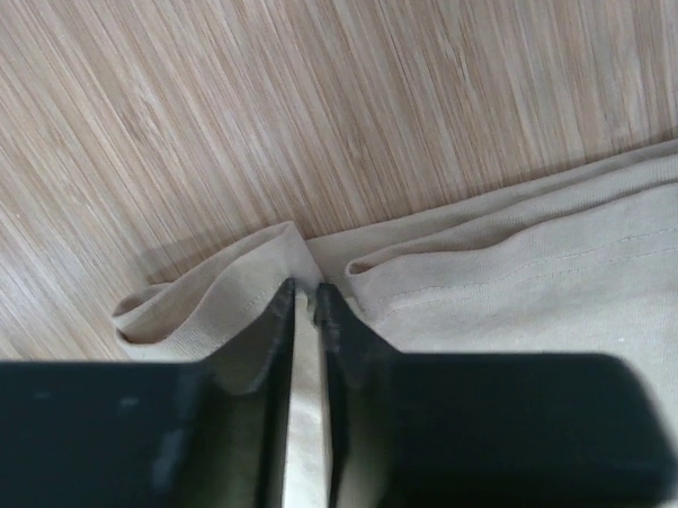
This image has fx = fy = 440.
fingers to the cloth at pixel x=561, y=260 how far 3.2 inches.
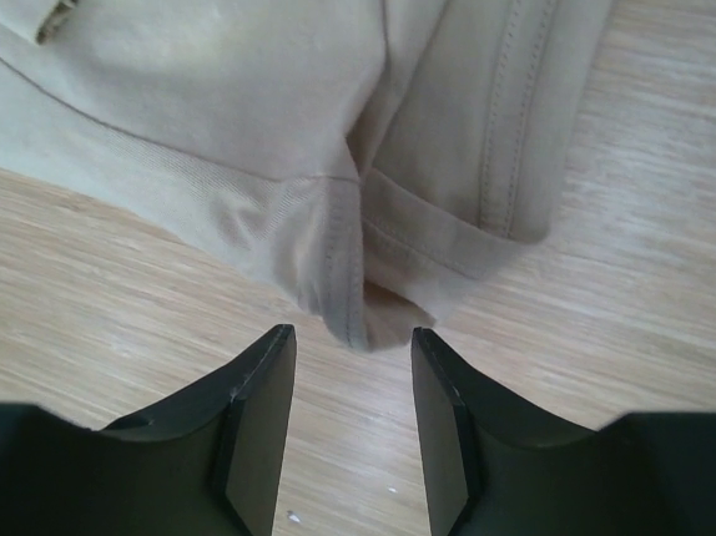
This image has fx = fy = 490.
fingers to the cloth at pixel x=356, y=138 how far 2.4 inches.
